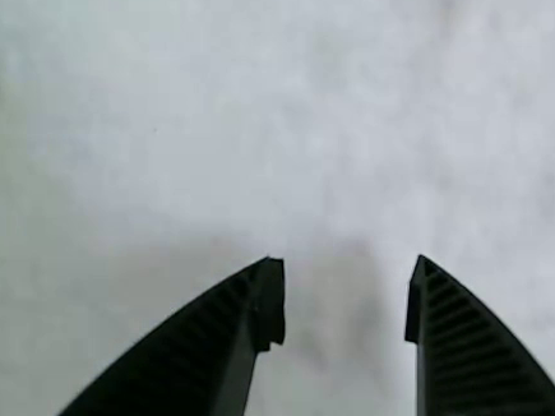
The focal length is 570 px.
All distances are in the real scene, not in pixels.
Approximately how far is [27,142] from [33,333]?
0.051 m

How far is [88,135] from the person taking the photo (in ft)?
0.516

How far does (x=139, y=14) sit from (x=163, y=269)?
0.227 ft

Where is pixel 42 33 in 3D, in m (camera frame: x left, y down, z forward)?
(0.064, -0.048, 0.163)

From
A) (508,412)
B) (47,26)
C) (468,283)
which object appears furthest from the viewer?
(47,26)

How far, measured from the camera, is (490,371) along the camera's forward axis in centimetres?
9.2

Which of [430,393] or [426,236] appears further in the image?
[426,236]

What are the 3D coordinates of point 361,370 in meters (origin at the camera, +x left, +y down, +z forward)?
(-0.020, 0.039, 0.139)

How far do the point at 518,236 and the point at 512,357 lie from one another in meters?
0.048

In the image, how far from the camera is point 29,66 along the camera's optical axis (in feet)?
0.532

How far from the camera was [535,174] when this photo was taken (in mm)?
136

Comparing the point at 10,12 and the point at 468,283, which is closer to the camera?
the point at 468,283

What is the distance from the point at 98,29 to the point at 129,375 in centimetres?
10.2

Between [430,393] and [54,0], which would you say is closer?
[430,393]

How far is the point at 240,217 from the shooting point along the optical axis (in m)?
0.148

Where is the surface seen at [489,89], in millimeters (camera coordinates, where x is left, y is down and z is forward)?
(-53, -29, 140)

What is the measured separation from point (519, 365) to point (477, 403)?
0.012 metres

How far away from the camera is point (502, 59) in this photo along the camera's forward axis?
0.460ft

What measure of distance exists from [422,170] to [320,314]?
44 mm

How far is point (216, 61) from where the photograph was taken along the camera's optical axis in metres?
0.153

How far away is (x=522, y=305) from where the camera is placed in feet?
0.441

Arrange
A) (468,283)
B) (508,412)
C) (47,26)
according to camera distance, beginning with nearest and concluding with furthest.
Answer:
1. (508,412)
2. (468,283)
3. (47,26)

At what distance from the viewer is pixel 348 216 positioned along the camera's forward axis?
0.470 ft
